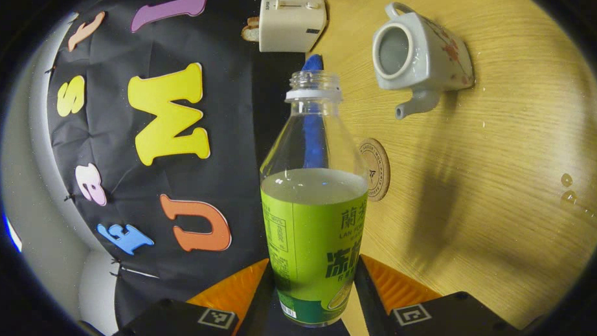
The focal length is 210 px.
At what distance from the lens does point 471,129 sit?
12.1 cm

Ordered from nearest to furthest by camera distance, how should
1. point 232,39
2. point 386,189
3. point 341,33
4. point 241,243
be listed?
point 386,189, point 341,33, point 232,39, point 241,243

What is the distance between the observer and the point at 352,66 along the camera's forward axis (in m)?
0.309

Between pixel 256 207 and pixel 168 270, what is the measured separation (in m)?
0.639

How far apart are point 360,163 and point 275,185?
0.045m

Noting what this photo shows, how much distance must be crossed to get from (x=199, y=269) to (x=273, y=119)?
0.786m

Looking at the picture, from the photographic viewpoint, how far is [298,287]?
101mm

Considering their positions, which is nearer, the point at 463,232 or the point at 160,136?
the point at 463,232

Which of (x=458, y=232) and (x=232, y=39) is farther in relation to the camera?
(x=232, y=39)

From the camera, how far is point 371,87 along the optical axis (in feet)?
0.869

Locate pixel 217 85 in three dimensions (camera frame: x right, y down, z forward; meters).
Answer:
(-0.253, -0.289, 0.556)

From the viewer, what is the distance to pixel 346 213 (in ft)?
0.301

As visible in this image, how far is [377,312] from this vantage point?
66 millimetres

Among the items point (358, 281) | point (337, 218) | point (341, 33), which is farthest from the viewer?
point (341, 33)

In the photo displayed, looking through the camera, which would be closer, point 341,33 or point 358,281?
point 358,281

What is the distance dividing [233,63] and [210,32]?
0.170m

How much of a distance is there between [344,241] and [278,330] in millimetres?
886

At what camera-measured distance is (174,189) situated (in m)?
0.642

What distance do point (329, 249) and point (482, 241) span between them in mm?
139

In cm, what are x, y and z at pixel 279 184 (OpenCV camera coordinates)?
(-0.9, 0.9, 9.6)

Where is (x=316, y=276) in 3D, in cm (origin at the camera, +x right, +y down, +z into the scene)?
(0.9, 6.6, 9.7)

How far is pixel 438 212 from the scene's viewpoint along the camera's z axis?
167 millimetres

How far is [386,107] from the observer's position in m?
0.241
